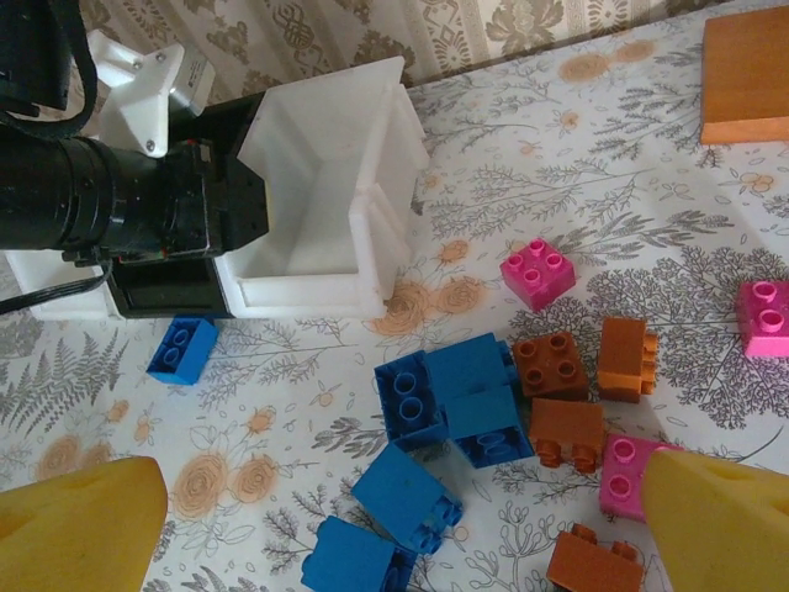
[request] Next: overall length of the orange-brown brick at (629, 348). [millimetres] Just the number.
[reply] 42
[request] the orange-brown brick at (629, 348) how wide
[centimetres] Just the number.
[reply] 2.6
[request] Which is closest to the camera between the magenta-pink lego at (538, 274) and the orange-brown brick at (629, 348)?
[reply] orange-brown brick
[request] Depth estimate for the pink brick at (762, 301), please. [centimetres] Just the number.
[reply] 22.6
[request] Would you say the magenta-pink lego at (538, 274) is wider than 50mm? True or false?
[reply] false
